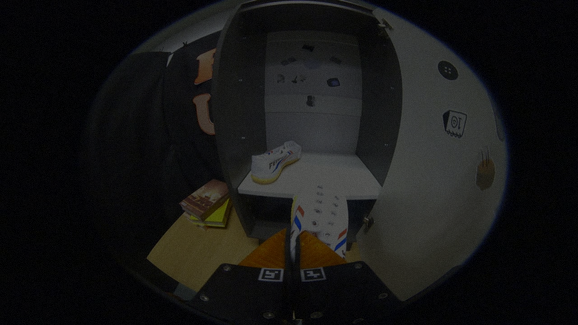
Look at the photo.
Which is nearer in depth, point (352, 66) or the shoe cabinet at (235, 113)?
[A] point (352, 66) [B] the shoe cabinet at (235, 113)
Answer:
[B]
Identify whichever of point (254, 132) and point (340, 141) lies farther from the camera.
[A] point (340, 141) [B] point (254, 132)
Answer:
[A]
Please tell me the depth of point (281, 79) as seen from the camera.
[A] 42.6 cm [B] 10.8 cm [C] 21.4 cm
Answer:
[A]
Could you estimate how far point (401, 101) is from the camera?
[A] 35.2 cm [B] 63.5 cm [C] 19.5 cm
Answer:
[C]
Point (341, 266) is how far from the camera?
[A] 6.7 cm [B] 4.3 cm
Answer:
[A]
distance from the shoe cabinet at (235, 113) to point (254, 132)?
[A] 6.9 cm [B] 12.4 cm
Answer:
[B]
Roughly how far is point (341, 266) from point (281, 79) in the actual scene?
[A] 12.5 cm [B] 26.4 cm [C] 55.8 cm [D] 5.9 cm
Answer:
[C]
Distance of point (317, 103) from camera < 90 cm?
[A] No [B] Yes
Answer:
[B]
